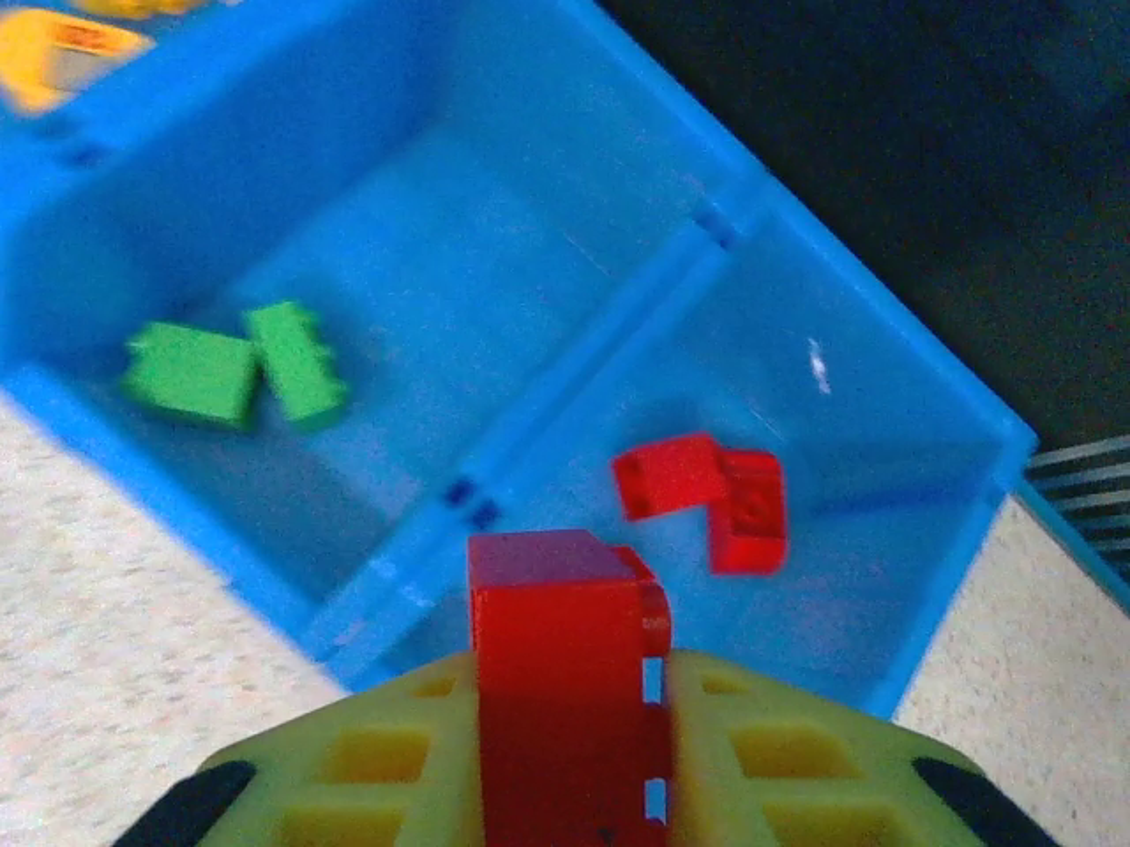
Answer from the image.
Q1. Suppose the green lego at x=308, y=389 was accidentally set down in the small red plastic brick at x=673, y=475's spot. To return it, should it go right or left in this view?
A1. left

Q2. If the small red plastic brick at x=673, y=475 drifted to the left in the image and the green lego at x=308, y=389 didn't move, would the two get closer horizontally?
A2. yes

